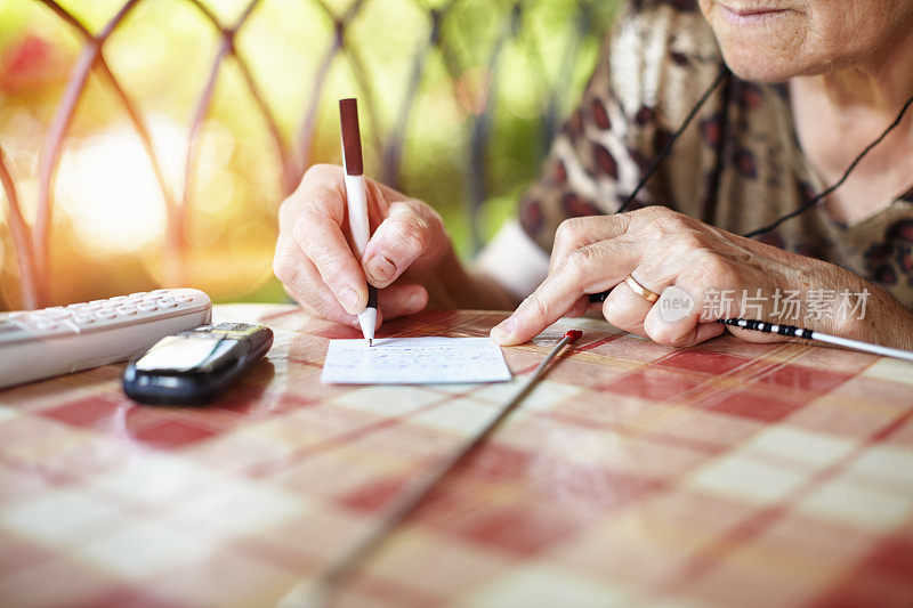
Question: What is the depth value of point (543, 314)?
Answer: About 0.565 m.

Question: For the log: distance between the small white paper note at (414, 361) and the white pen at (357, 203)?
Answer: About 0.111 m.

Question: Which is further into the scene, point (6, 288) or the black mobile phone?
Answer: Point (6, 288).

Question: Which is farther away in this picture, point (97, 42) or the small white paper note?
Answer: Point (97, 42).

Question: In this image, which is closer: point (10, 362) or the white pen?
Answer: Point (10, 362).

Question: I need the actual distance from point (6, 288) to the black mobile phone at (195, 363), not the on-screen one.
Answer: About 0.310 m.

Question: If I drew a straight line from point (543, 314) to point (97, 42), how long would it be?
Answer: About 0.363 m.

